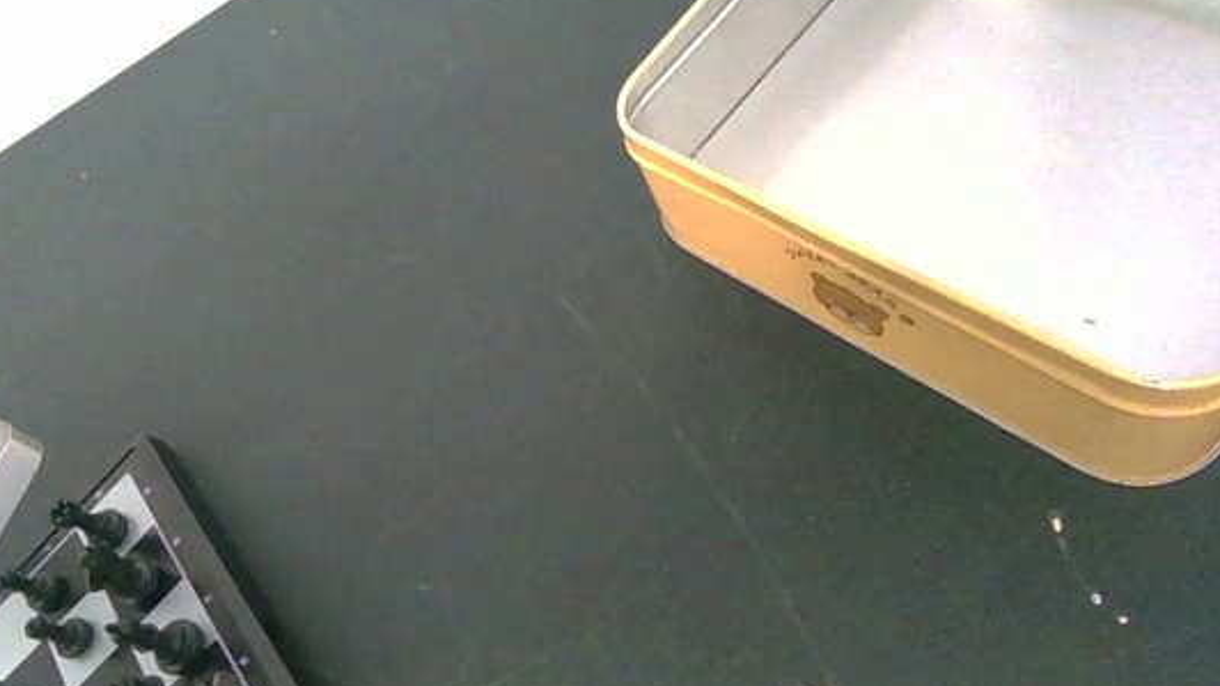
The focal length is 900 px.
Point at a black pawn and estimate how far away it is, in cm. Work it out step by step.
Pixel: (104, 526)
Opposite edges: (51, 515), (127, 532)
Size in the image = √((127 - 51)² + (532 - 515)²) = 78 px
Real size ≈ 2.9 cm
Depth = focal length × real size / size in the image = 900 × 2.9 / 78 = 33.5 cm
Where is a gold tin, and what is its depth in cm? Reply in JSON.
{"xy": [929, 120], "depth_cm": 29.2}
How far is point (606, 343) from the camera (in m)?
0.314
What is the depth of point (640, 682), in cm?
26.1
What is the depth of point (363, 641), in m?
0.308
